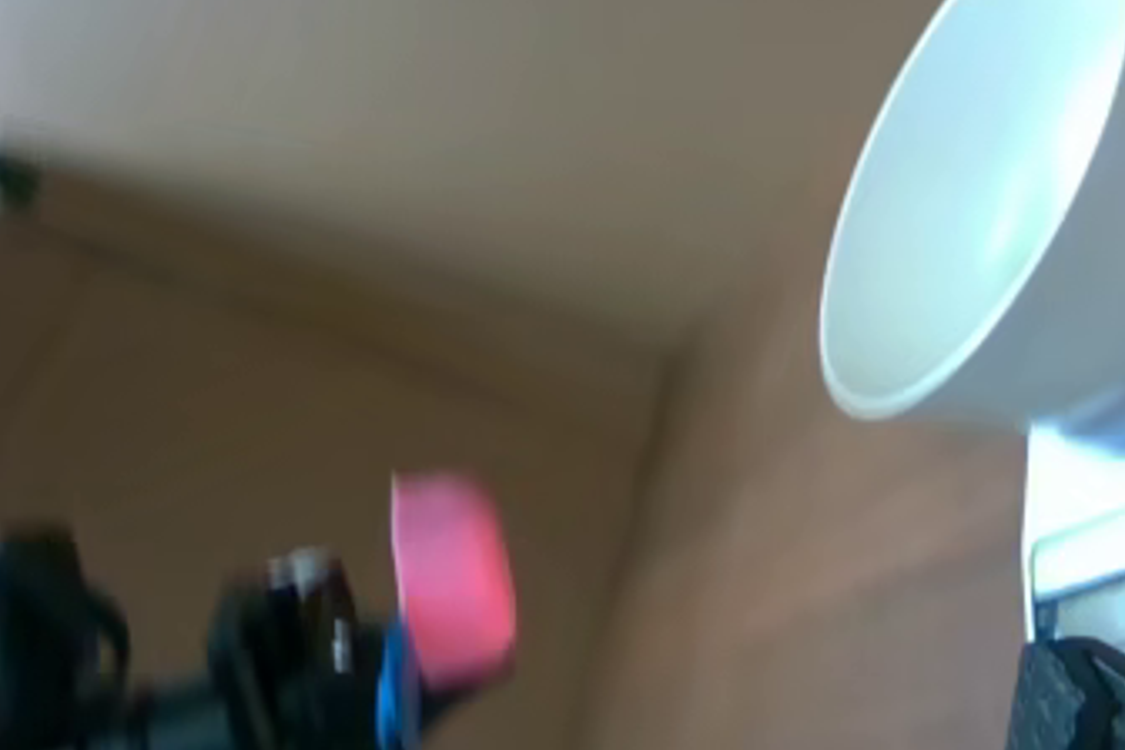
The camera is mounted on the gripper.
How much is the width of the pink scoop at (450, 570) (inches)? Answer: 1.5 in, roughly.
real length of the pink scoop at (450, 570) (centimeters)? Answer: It's 7.4 cm long.
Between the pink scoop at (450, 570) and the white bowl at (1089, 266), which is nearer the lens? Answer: That would be the white bowl.
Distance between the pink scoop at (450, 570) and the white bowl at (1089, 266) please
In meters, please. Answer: approx 0.224 m
